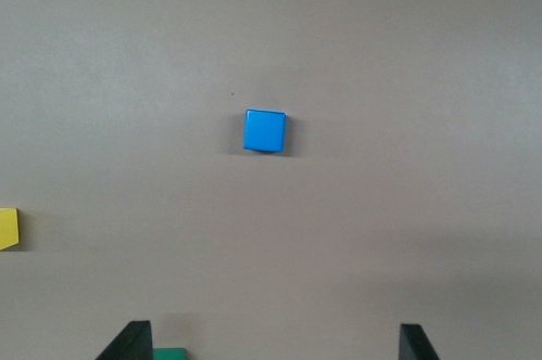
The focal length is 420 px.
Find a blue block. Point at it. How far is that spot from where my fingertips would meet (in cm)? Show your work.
Where the fingertips would meet: pixel (280, 334), depth ≈ 16.4 cm
Blue block: pixel (265, 126), depth ≈ 52.6 cm
Ahead = object depth - fingertip depth = 52.6 - 16.4 = 36.2 cm
Right of the fingertips ≈ -4.2 cm
Down from the fingertips ≈ -12.9 cm
Distance = √(ahead² + right² + down²) = √(36.2² + (-4.2)² + (-12.9)²) = 38.7 cm
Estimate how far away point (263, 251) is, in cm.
59.7
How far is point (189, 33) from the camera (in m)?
0.560
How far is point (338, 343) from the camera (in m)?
0.617
